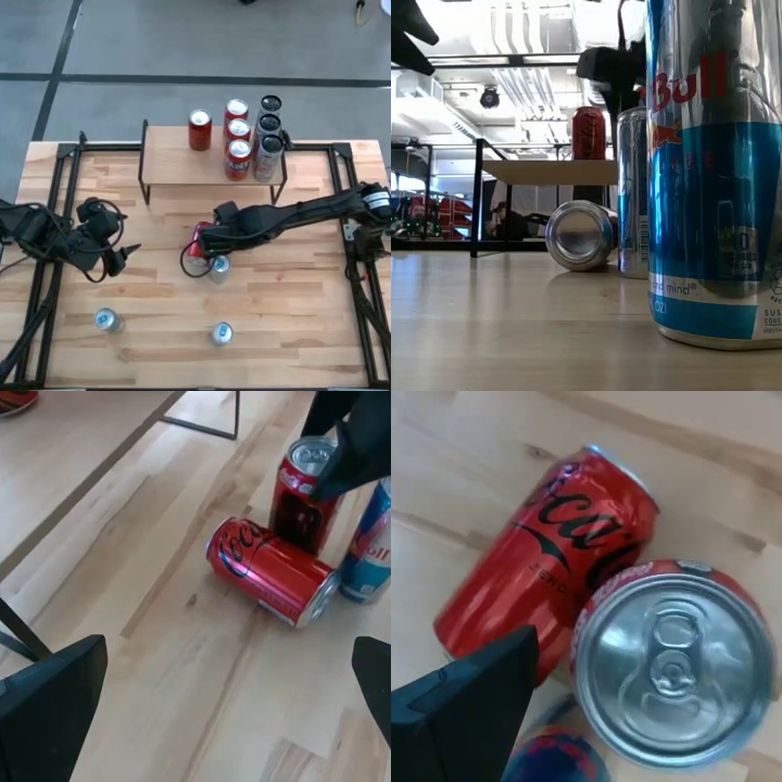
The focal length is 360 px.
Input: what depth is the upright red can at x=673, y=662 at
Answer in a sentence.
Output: Seen from the camera, the upright red can at x=673, y=662 lies at a depth of 10 cm.
